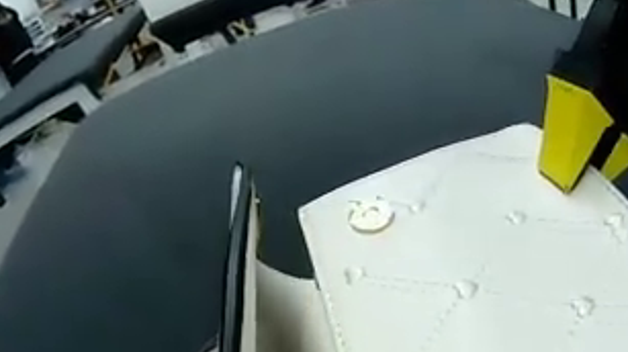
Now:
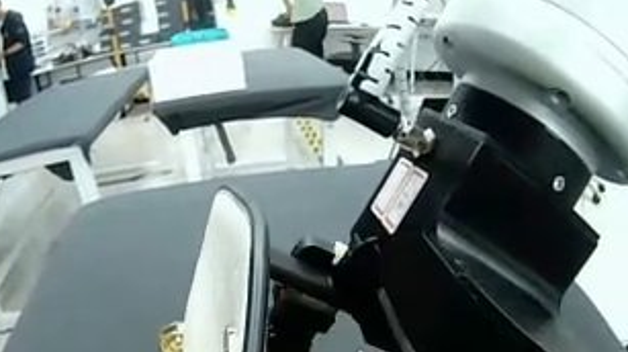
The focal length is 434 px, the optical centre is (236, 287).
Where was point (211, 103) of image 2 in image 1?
[208, 8]
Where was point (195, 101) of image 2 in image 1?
[191, 10]
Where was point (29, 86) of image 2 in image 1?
[32, 62]
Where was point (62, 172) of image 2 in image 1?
[75, 116]
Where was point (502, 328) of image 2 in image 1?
moved
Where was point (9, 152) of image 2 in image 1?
[14, 112]
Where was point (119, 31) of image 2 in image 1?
out of view
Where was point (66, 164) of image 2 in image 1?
[75, 106]
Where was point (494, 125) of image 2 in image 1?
moved
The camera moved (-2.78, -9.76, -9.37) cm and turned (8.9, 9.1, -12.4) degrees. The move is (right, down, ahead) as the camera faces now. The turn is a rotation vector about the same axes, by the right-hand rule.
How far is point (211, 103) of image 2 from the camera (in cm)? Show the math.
In image 1: (208, 8)
Lens distortion: too large to triangulate
Depth by eye: about 139.5 cm
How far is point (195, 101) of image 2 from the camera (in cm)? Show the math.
In image 1: (191, 10)
Lens distortion: too large to triangulate
Depth by eye: about 139.0 cm
